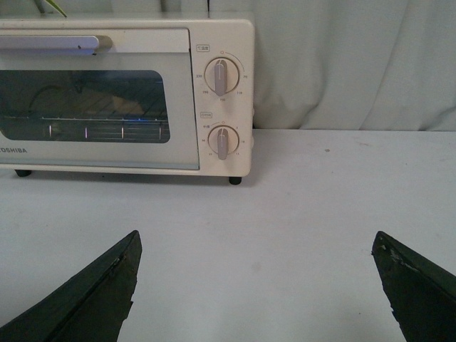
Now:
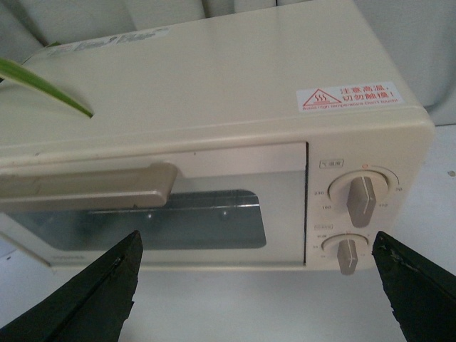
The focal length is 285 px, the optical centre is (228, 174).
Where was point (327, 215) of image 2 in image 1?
[207, 101]
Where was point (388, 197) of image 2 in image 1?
[241, 84]
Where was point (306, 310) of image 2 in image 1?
[197, 206]
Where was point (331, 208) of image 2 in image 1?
[208, 93]
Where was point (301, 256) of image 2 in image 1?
[196, 156]
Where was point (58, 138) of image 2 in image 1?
[38, 19]
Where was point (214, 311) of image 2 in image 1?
[124, 205]
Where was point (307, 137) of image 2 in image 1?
[187, 23]
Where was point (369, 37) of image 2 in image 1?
[247, 15]
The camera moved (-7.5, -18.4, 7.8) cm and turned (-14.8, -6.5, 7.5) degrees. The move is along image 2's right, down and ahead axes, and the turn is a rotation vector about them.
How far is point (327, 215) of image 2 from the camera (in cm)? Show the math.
In image 1: (207, 101)
Lens distortion: small
Corrected for the turn = (207, 101) rotated by (14.8, 6.5, -7.5) degrees = (223, 17)
Parallax in y = 17 - 215 = -198 px
Pixels from centre = 17 - 174 = -157 px
Depth = (focal length * move down - pixels from centre * move ahead) / parallax = (285 * (-18.4) - (-157) * 7.8) / (-198) = (-5244 - (-1224.6)) / (-198) = -4019.4 / (-198) = 20.3 cm
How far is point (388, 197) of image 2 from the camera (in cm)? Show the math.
In image 1: (241, 84)
Lens distortion: small
Corrected for the turn = (241, 84) rotated by (14.8, 6.5, -7.5) degrees = (259, -11)
Parallax in y = -11 - 197 = -208 px
Pixels from centre = -11 - 174 = -185 px
Depth = (focal length * move down - pixels from centre * move ahead) / parallax = (285 * (-18.4) - (-185) * 7.8) / (-208) = (-5244 - (-1443)) / (-208) = -3801 / (-208) = 18.3 cm
